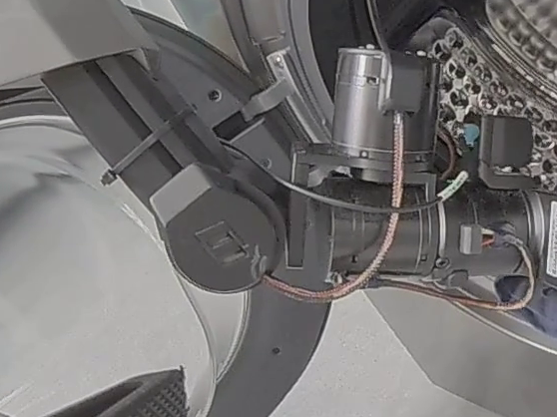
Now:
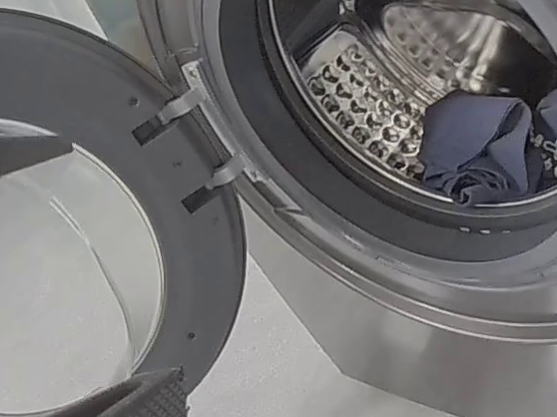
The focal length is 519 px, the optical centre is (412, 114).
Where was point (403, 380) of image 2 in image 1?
[502, 397]
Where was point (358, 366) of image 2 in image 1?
[451, 378]
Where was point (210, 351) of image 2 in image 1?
[293, 366]
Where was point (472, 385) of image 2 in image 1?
out of view
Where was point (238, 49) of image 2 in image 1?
[329, 36]
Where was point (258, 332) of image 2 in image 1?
[343, 331]
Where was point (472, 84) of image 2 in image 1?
out of view
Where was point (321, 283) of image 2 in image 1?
[418, 294]
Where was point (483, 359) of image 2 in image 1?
out of view
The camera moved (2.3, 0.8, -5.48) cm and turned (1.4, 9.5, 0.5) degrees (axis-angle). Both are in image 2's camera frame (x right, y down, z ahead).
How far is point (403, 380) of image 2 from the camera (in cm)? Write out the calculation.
Match in image 1: (502, 397)
Lens distortion: too large to triangulate
Estimated depth ≈ 61.2 cm
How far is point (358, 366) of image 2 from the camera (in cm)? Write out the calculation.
Match in image 1: (451, 378)
Lens distortion: too large to triangulate
Estimated depth ≈ 65.8 cm
